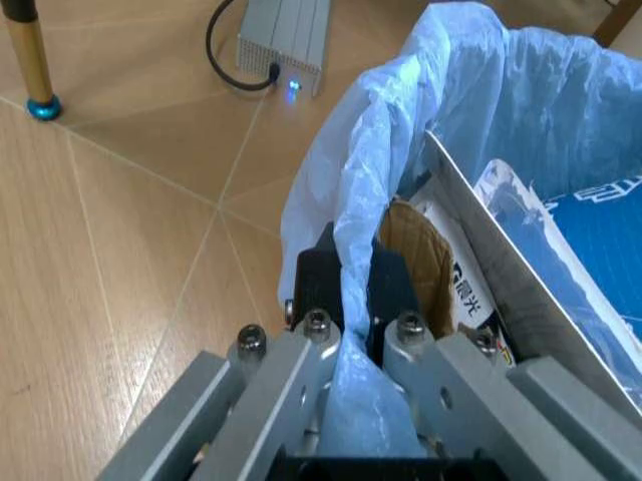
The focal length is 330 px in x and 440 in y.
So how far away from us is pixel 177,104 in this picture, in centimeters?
46.4cm

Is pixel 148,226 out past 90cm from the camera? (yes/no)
No

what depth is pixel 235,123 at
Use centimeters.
48.1cm

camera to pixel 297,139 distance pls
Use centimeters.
50.2cm

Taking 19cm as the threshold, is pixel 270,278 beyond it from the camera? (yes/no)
Yes

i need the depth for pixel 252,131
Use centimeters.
48.5cm

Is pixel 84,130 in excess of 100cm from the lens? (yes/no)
No

